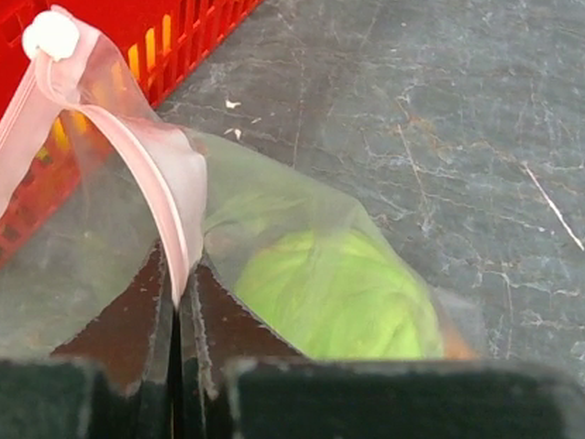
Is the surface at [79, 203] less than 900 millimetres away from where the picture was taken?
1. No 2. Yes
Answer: 2. Yes
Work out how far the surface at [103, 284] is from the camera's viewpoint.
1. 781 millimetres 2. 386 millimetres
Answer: 2. 386 millimetres
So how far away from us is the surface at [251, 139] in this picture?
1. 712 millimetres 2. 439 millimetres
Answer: 2. 439 millimetres
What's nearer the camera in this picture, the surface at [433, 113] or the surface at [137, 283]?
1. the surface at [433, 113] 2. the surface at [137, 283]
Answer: 2. the surface at [137, 283]
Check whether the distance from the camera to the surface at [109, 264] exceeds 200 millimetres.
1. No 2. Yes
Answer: 2. Yes
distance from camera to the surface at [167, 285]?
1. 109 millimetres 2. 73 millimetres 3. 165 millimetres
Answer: 1. 109 millimetres
